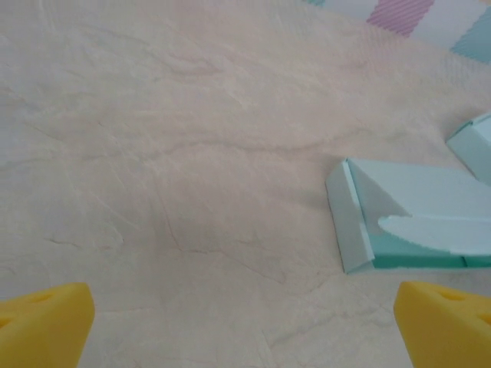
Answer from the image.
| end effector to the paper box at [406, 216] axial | 11.4 cm. |
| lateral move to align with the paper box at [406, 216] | Right 11.8 cm. |
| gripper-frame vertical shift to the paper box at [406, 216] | Down 4.2 cm. |
